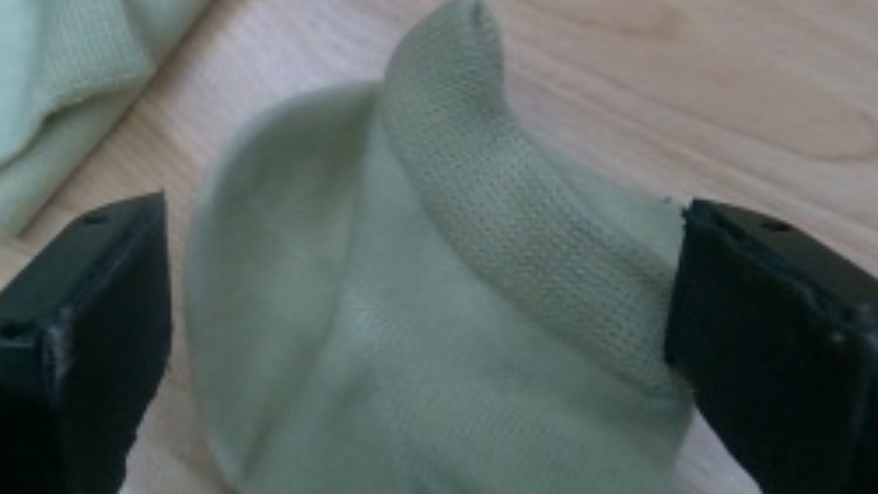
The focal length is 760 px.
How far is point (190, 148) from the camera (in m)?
0.140
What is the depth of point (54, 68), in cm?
12.5
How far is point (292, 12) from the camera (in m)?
0.150
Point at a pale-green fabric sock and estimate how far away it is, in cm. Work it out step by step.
Pixel: (445, 408)
Endpoints: (187, 313), (662, 313)
Size in the image = 662 - 187 = 475 px
Actual size ≈ 6.2 cm
Depth = focal length × actual size / size in the image = 760 × 6.2 / 475 = 9.9 cm
